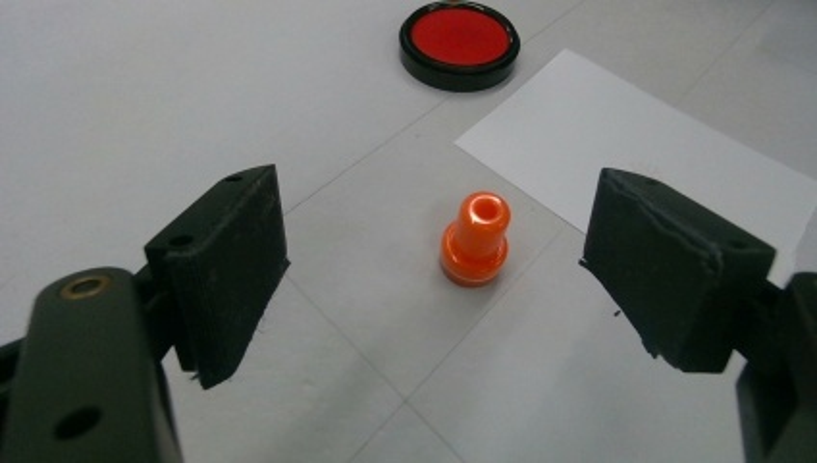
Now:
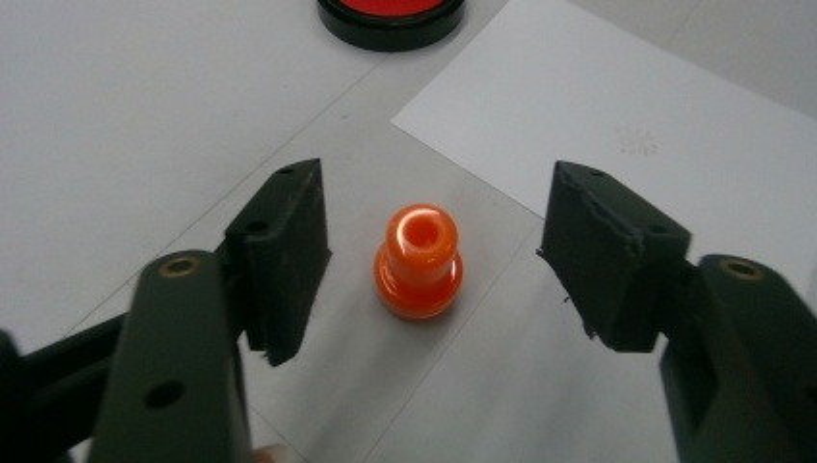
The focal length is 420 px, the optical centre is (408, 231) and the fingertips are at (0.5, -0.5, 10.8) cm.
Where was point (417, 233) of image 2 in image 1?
[483, 209]
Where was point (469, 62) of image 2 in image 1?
[517, 104]
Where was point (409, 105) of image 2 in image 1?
[468, 131]
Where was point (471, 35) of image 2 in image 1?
[519, 84]
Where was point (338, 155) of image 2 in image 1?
[412, 163]
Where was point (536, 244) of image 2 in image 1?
[576, 252]
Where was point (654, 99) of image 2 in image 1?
[664, 144]
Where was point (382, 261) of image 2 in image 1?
[450, 233]
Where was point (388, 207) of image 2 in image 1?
[450, 204]
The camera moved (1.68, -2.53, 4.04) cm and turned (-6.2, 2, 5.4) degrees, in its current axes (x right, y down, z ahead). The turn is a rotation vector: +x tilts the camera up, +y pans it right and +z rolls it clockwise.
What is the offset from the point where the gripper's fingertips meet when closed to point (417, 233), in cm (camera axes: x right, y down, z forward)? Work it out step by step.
Same point in image 1: (483, 209)
Lens distortion: small
Without the rotation = (483, 209) rotated by (6.2, -2, -5.4) degrees = (464, 157)
Disparity in y = 157 - 233 = -76 px
Pixels from centre = 157 - 231 = -74 px
Depth = (focal length * move down - pixels from centre * move ahead) / disparity = (420 * (-2.53) - (-74) * 4.04) / (-76) = (-1062.6 - (-298.96)) / (-76) = -763.64 / (-76) = 10.0 cm
Right of the camera = (x - centre x) * depth / focal length = (417 - 408) * 10.0 / 420 = 0.2 cm
Down from the camera = (y - centre y) * depth / focal length = (233 - 231) * 10.0 / 420 = 0.0 cm
From the fingertips = (right, down, depth) - fingertips = (0.2, 0.0, 10.0) - (0.5, -0.5, 10.8) = (-0.3, 0.5, -0.8) cm
Between the fingers? yes
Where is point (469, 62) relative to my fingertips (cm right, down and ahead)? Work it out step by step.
Same point in image 1: (517, 104)
Lens distortion: small
Without the rotation = (517, 104) rotated by (6.2, -2, -5.4) degrees = (491, 44)
Disparity in x = 491 - 469 = 22 px
Pixels from centre = 491 - 408 = 83 px
Depth = (focal length * move right - pixels from centre * move ahead) / disparity = (420 * 1.68 - 83 * 4.04) / 22 = (705.6 - 335.32) / 22 = 370.28 / 22 = 16.8 cm
Right of the camera = (x - centre x) * depth / focal length = (469 - 408) * 16.8 / 420 = 2.4 cm
Down from the camera = (y - centre y) * depth / focal length = (62 - 231) * 16.8 / 420 = -6.8 cm
From the fingertips = (right, down, depth) - fingertips = (2.4, -6.8, 16.8) - (0.5, -0.5, 10.8) = (1.9, -6.3, 6.0) cm
Between the fingers? no
